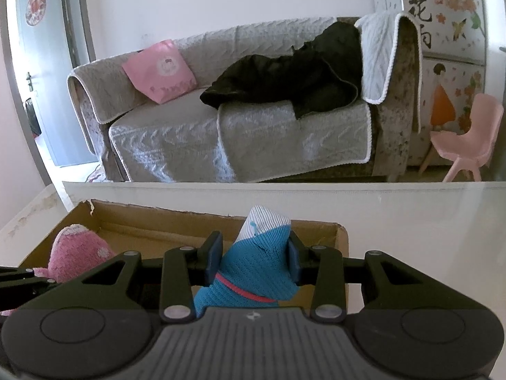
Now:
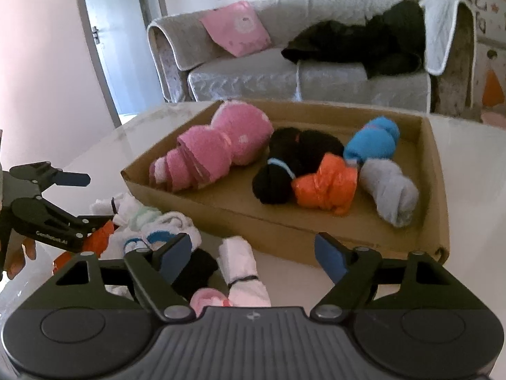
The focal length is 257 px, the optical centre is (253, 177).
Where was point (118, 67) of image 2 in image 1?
[51, 116]
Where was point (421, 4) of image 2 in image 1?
[356, 25]
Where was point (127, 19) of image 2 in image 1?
[57, 64]
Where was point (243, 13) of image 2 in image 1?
[166, 54]
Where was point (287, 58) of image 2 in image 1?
[208, 104]
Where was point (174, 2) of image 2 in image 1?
[102, 44]
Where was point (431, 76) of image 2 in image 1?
[370, 106]
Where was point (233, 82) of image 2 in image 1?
[152, 135]
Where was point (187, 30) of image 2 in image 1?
[107, 78]
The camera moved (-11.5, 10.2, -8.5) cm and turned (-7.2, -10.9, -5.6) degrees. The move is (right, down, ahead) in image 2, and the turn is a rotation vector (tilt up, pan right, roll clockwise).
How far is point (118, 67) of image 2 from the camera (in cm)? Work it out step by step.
Same point in image 1: (51, 116)
Lens distortion: too large to triangulate
Depth by eye: about 198.2 cm
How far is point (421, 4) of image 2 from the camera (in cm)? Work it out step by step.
Same point in image 1: (356, 25)
Lens distortion: too large to triangulate
Depth by eye: about 79.7 cm
